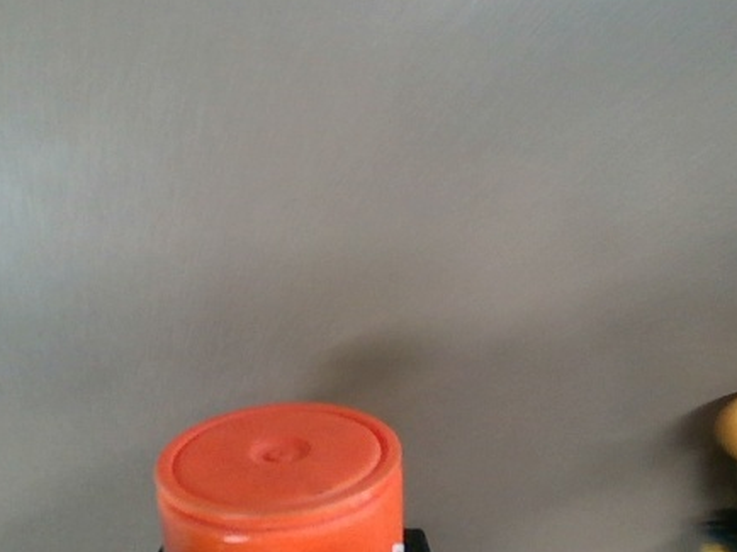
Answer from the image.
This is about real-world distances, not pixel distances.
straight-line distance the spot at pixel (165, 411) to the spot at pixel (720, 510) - 6 in
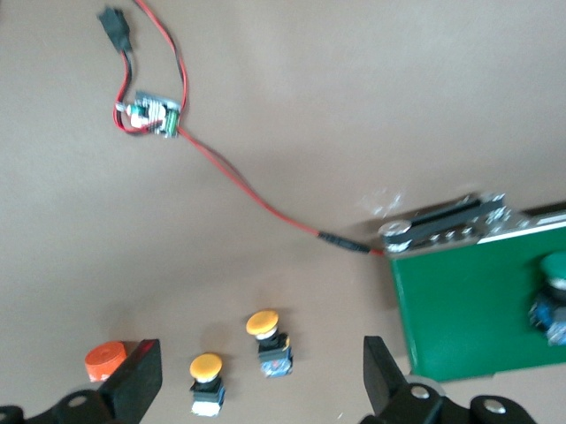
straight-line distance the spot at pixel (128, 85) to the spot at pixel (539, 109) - 16 in
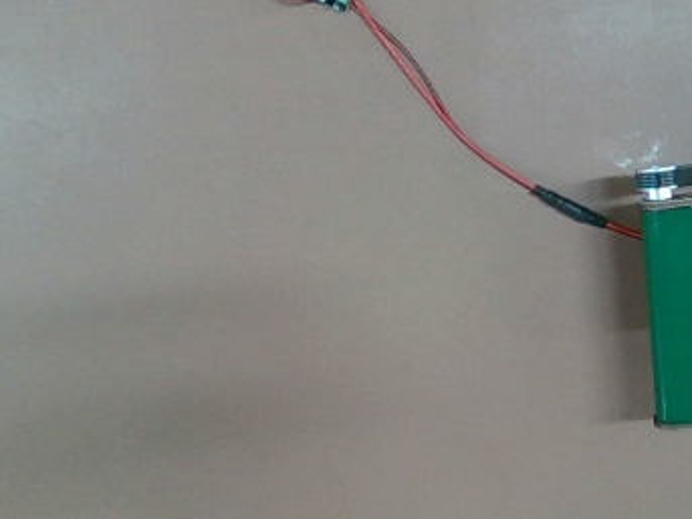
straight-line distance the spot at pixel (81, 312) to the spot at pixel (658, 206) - 17 in
